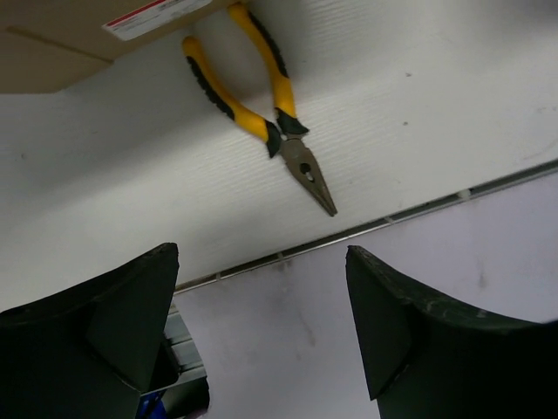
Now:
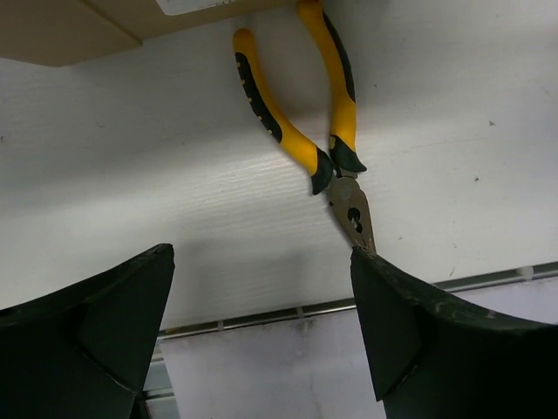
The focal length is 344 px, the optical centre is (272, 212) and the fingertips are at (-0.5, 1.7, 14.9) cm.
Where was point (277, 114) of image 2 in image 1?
[228, 99]
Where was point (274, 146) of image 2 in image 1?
[232, 125]
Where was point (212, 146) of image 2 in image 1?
[183, 133]
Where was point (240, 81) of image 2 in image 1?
[194, 78]
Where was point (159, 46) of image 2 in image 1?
[128, 61]
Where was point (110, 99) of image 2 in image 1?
[98, 110]
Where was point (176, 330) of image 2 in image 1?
[184, 285]
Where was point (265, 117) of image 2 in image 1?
[219, 103]
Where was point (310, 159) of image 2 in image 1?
[261, 130]
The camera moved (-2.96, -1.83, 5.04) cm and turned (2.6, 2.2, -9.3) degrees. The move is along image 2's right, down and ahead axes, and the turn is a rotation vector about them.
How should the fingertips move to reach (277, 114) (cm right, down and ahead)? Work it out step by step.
Same point in image 1: (228, 99)
Lens distortion: small
Without the rotation = (228, 99) rotated by (-2.6, -2.2, 9.3) degrees = (233, 109)
Disparity in x = 233 − 277 = -44 px
Pixels from centre = 233 − 272 = -39 px
Depth = (focal length × move right − pixels from centre × move ahead) / disparity = (344 × (-2.96) − (-39) × 5.04) / (-44) = (-1018.24 − (-196.56)) / (-44) = -821.68 / (-44) = 18.7 cm
Right of the camera = (x − centre x) × depth / focal length = (277 − 272) × 18.7 / 344 = 0.3 cm
Down from the camera = (y − centre y) × depth / focal length = (114 − 212) × 18.7 / 344 = -5.3 cm
From the fingertips = (right, down, depth) − fingertips = (0.3, -5.3, 18.7) − (-0.5, 1.7, 14.9) = (0.8, -7.0, 3.8) cm
Between the fingers? no
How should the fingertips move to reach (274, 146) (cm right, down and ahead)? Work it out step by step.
Same point in image 1: (232, 125)
Lens distortion: small
Without the rotation = (232, 125) rotated by (-2.6, -2.2, 9.3) degrees = (232, 135)
Disparity in x = 232 − 274 = -42 px
Pixels from centre = 232 − 272 = -40 px
Depth = (focal length × move right − pixels from centre × move ahead) / disparity = (344 × (-2.96) − (-40) × 5.04) / (-42) = (-1018.24 − (-201.6)) / (-42) = -816.64 / (-42) = 19.4 cm
Right of the camera = (x − centre x) × depth / focal length = (274 − 272) × 19.4 / 344 = 0.1 cm
Down from the camera = (y − centre y) × depth / focal length = (146 − 212) × 19.4 / 344 = -3.7 cm
From the fingertips = (right, down, depth) − fingertips = (0.1, -3.7, 19.4) − (-0.5, 1.7, 14.9) = (0.6, -5.4, 4.5) cm
Between the fingers? no
